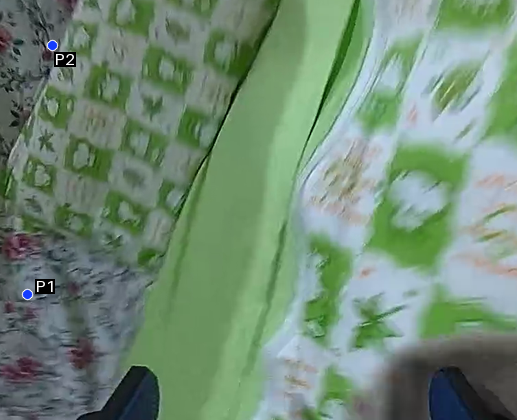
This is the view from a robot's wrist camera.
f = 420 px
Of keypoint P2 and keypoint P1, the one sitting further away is keypoint P1.
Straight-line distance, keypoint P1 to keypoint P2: 27.9 centimeters.
